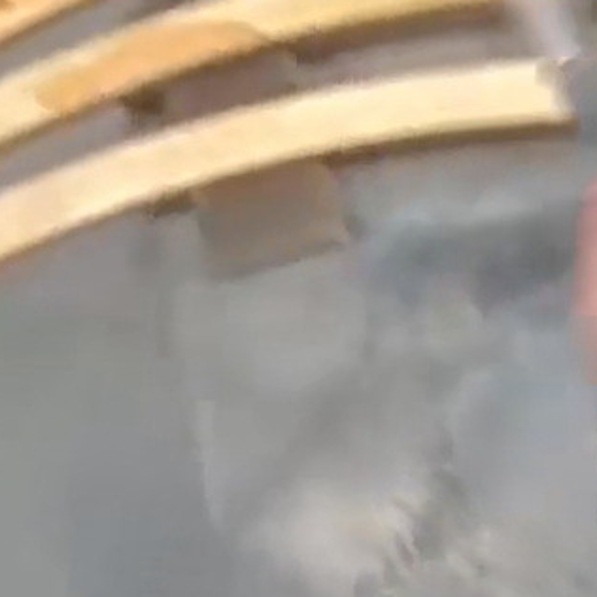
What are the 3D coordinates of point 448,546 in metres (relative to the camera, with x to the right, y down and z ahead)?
(0.096, 0.158, 0.846)

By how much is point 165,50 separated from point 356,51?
0.420ft

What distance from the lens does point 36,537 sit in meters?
1.604

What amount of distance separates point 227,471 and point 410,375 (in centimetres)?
13.6

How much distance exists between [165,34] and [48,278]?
30.60 inches

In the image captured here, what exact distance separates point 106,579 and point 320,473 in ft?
2.600

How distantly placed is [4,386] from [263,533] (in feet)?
2.626

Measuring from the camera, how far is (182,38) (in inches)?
34.19

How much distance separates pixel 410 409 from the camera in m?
0.887

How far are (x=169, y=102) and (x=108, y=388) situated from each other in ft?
2.498

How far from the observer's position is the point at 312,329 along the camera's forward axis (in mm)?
884

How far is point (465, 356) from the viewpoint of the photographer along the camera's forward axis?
2.923ft

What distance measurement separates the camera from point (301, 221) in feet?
2.875

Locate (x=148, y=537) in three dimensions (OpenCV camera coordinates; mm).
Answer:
(-176, 282, 1614)

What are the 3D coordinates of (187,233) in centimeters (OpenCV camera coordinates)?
(-7.2, -4.3, 87.6)

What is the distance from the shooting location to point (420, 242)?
879mm

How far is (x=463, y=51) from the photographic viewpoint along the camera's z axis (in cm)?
87.4

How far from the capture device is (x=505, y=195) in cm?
86.6
